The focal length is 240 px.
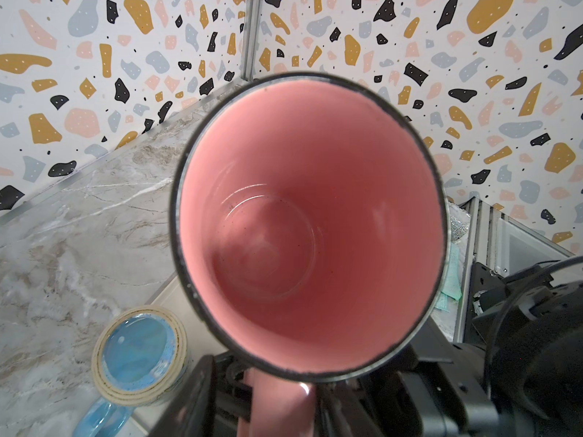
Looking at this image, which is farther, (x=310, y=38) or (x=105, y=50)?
(x=310, y=38)

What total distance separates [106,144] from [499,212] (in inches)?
38.03

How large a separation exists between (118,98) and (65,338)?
0.410 meters

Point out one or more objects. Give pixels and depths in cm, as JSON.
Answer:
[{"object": "blue mug", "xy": [140, 355], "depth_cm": 21.4}]

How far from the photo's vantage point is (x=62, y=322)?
0.975 feet

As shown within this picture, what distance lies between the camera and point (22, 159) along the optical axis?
0.357m

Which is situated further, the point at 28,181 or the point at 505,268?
the point at 505,268

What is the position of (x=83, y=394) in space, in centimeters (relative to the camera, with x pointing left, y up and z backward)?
(25.6, -20.2, -26.7)

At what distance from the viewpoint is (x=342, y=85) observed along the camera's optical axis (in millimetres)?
78

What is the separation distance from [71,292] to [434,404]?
43.6 cm

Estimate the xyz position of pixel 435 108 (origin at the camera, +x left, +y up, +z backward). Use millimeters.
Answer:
(-341, 245, -645)

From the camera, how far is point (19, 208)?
1.232ft

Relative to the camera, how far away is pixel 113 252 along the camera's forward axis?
0.367 m

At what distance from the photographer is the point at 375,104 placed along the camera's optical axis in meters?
0.079

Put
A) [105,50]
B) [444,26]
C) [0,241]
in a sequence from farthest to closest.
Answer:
[444,26] > [105,50] > [0,241]

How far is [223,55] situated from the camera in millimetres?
668

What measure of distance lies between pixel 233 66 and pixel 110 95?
0.385 m

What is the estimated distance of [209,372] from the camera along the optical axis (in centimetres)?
7.8
